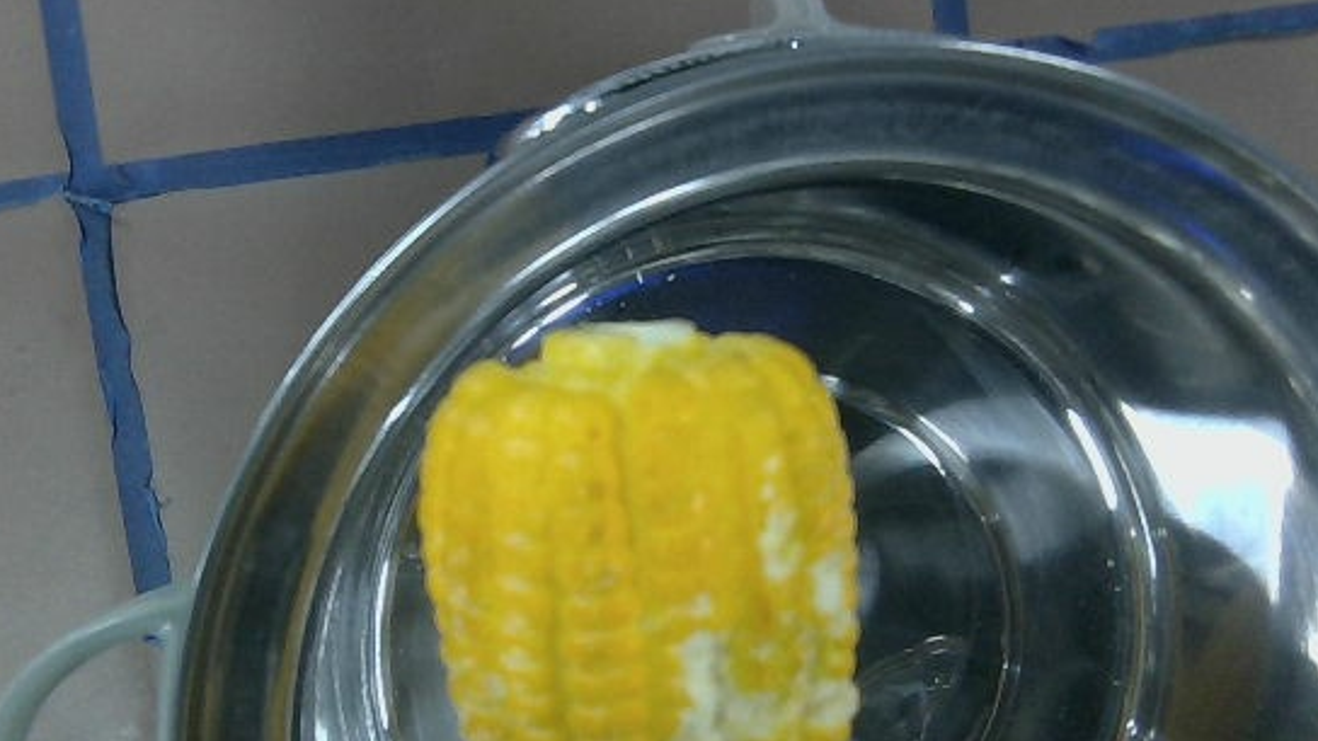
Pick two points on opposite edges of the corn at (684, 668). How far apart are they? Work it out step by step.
True size ≈ 4.7 cm
Edge pixels: (450, 674), (854, 665)
Apparent size = √((854 - 450)² + (674 - 665)²) = 404 px
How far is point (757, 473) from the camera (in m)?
0.120
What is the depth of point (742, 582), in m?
0.120
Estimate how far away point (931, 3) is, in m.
0.318
